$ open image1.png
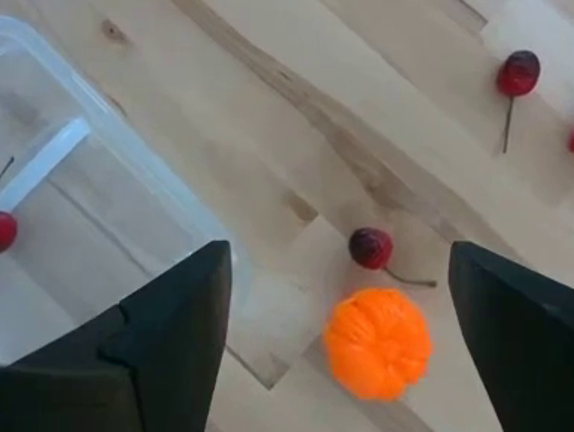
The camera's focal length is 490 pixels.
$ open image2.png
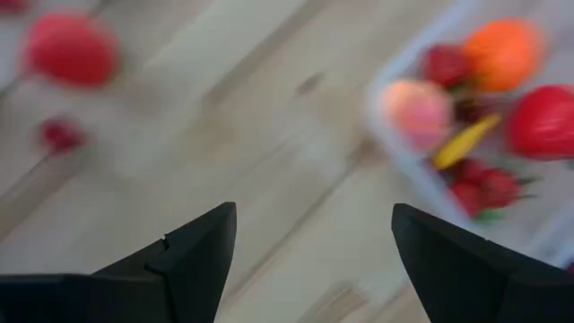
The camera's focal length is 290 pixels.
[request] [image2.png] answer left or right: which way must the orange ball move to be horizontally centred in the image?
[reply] Left
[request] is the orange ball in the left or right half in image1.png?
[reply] Right
